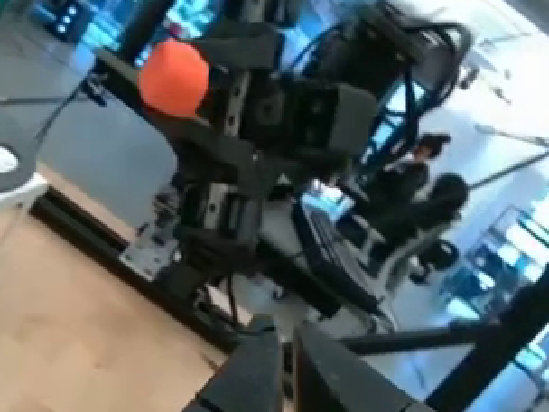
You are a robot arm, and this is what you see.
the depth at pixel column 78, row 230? Around 71 centimetres
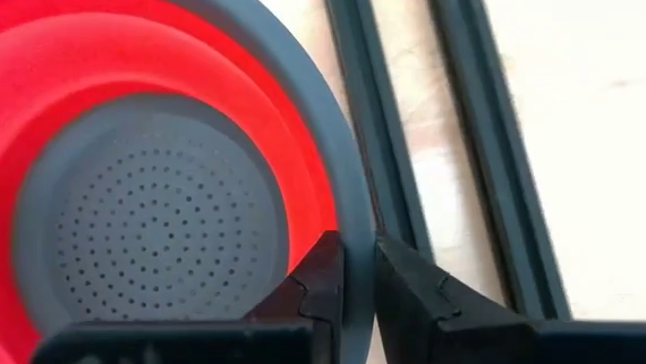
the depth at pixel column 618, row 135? Around 20 centimetres
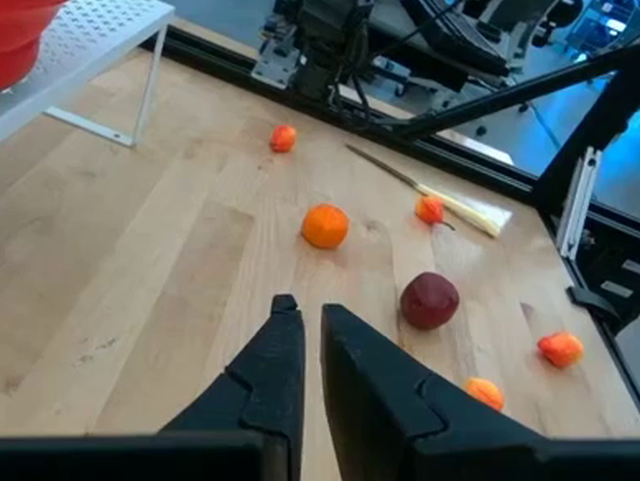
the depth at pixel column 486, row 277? Around 57 centimetres
